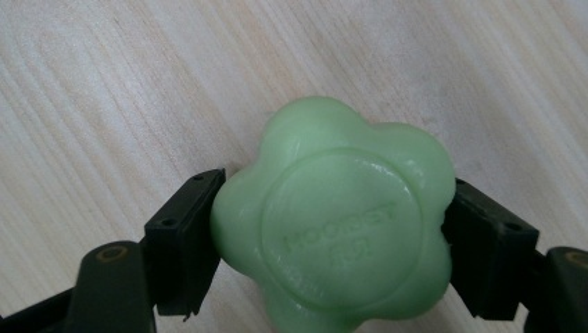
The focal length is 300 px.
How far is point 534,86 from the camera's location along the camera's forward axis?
10.4 cm

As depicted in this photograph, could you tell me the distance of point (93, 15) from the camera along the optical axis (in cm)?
10.1

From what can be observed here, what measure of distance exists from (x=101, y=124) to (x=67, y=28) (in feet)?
0.110

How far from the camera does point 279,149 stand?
6.1cm

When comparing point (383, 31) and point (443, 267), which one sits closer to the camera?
point (443, 267)

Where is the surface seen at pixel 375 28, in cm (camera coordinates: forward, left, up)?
(10.2, -2.8, 4.7)

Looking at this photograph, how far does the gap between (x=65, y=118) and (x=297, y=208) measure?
9.4cm

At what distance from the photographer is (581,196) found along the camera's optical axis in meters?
0.108

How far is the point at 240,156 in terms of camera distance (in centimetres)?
10.6

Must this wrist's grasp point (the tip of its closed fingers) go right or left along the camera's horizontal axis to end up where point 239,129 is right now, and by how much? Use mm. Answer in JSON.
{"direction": "left", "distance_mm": 28}

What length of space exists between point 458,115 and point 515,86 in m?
0.022

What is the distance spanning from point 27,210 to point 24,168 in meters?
0.015

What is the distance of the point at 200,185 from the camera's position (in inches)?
3.18

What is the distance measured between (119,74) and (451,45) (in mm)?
114

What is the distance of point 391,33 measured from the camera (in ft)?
0.335

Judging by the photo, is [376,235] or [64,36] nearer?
[376,235]

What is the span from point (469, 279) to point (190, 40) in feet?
0.354

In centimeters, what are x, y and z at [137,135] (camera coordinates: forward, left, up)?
(10.5, 5.4, 1.1)

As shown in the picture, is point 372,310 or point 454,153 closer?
point 372,310

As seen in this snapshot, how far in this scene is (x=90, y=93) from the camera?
103 mm

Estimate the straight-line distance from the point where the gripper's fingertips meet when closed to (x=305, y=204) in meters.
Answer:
0.053

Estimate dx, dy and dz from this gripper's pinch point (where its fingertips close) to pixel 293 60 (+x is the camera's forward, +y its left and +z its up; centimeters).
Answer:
(-1.0, 0.9, 4.3)

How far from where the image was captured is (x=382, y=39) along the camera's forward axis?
10.2cm

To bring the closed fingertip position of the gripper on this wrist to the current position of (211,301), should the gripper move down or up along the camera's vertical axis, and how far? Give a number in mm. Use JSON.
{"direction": "down", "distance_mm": 43}

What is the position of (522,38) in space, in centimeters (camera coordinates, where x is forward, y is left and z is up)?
(10.2, -7.8, 4.4)
